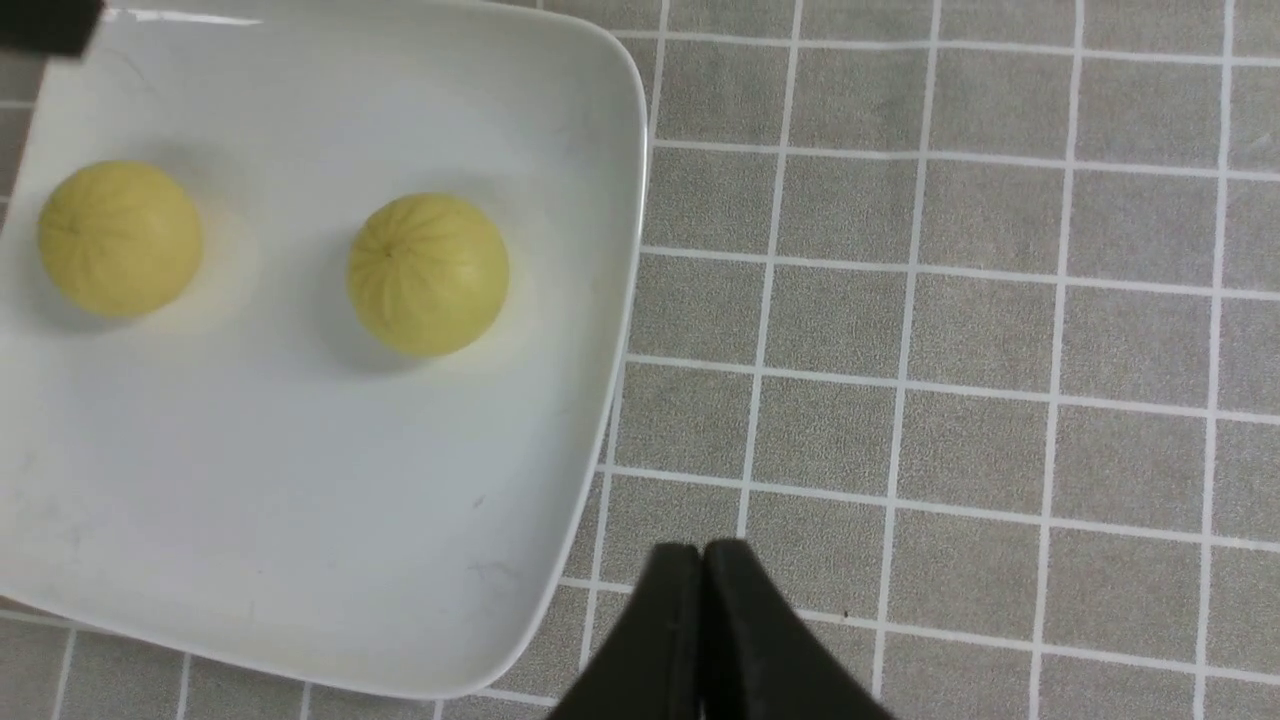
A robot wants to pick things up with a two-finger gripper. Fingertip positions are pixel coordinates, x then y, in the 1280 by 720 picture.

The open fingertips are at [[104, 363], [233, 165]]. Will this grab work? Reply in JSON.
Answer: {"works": true}

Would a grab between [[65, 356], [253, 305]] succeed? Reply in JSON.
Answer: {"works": false, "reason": "slips"}

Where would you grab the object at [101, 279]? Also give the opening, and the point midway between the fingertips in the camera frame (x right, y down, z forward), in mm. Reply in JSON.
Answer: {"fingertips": [[102, 345], [192, 155]], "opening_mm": 78, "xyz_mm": [-189, -47, 337]}

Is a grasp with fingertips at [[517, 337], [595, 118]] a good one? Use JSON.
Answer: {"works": false, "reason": "slips"}

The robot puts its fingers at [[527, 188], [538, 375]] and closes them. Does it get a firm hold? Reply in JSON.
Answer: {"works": false, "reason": "slips"}

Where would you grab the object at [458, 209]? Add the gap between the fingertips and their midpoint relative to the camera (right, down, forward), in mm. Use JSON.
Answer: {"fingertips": [[378, 375], [505, 193]], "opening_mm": 79, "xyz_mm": [-77, -33, 322]}

